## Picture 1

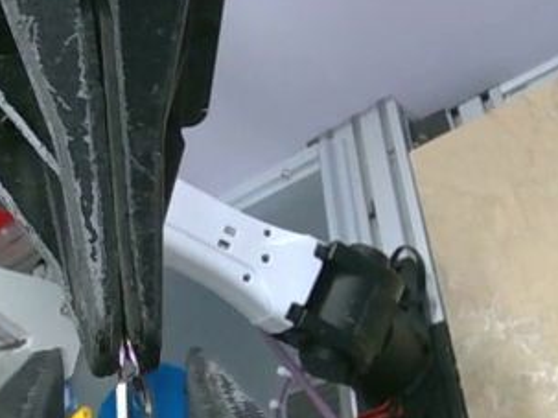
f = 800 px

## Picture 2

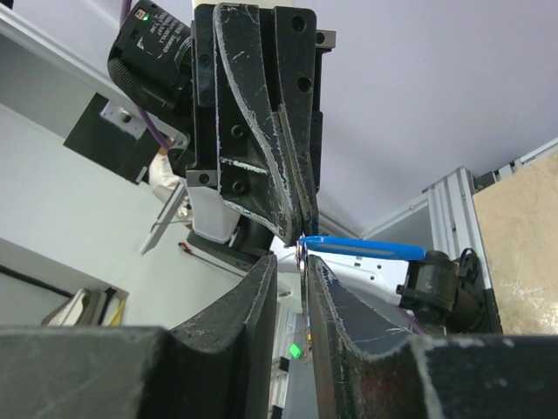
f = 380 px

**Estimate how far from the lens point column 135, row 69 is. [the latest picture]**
10.2 inches

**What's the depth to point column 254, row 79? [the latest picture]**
6.9 inches

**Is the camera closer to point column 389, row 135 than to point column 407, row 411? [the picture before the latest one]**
No

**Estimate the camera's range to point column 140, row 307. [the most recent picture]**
99.5 inches

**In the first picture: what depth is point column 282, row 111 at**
33.8 inches

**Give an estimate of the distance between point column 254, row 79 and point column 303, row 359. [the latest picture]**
31.0 inches

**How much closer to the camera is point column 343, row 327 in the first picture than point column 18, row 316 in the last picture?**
68.7 inches

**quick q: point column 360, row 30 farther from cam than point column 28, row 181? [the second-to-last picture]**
Yes

